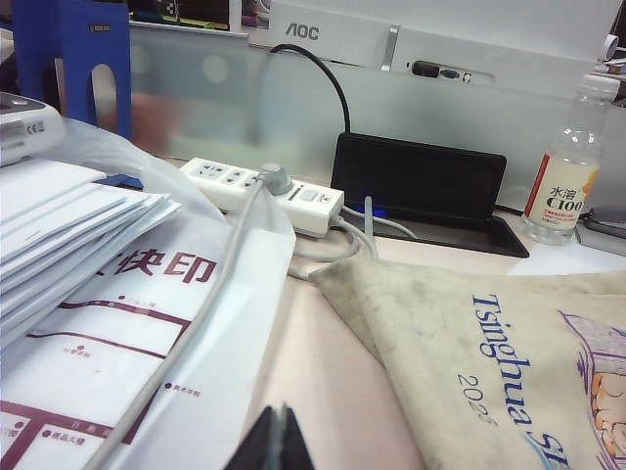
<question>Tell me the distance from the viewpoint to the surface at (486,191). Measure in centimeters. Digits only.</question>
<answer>59.8</answer>
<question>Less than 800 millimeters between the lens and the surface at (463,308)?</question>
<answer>Yes.</answer>
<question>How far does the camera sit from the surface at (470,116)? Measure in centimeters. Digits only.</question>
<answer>59.0</answer>
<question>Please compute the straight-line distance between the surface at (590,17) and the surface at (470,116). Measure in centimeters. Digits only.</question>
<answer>26.2</answer>
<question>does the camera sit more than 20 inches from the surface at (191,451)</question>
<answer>No.</answer>
